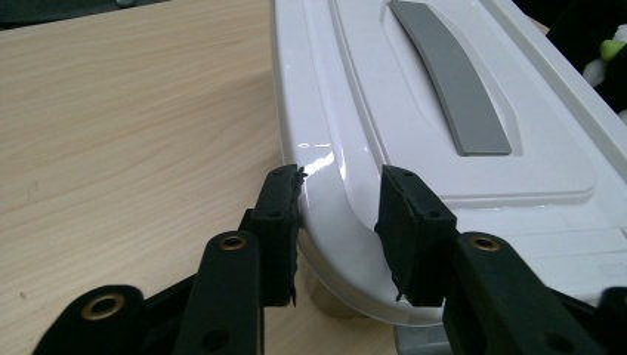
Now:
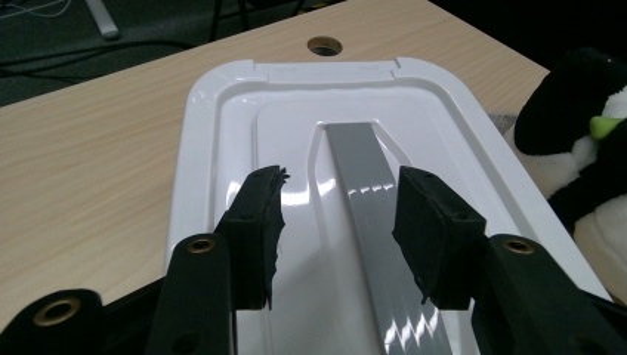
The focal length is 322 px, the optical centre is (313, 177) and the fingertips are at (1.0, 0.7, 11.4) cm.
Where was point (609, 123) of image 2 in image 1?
[619, 47]
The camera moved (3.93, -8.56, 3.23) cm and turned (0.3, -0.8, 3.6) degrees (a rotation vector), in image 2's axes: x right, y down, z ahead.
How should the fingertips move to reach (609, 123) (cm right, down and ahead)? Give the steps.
In image 1: (619, 47)
Lens distortion: small
Without the rotation = (619, 47) rotated by (-0.3, 0.8, -3.6) degrees = (618, 28)
Shift in y = 28 − 123 = -95 px
Pixels from centre = 28 − 177 = -149 px
Depth = (focal length × move down − pixels from centre × move ahead) ÷ shift = (322 × (-8.56) − (-149) × 3.23) ÷ (-95) = (-2756.32 − (-481.27)) ÷ (-95) = -2275.05 ÷ (-95) = 23.9 cm
Right of the camera ≈ 22.2 cm
Down from the camera ≈ -4.1 cm
Offset = (right, down, depth) − fingertips = (22.2, -4.1, 23.9) − (1.0, 0.7, 11.4) = (21.2, -4.8, 12.5) cm
Is that point where the fingertips would close? no
